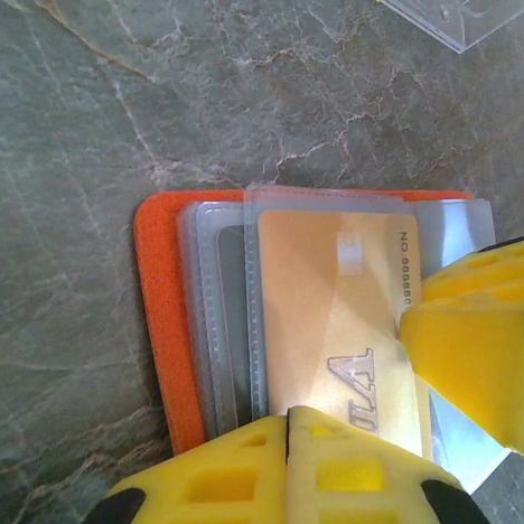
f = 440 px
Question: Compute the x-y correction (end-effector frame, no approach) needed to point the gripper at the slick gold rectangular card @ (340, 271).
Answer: 0.011 m right, 0.025 m up

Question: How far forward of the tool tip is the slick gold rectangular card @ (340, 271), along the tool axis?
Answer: roughly 0.027 m

